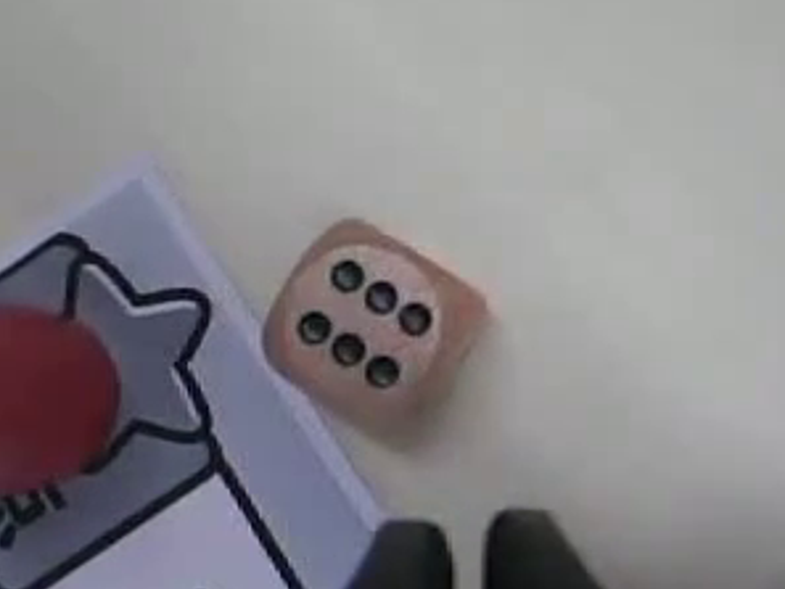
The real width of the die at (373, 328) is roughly 3.0 cm.
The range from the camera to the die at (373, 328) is 20.6 cm.
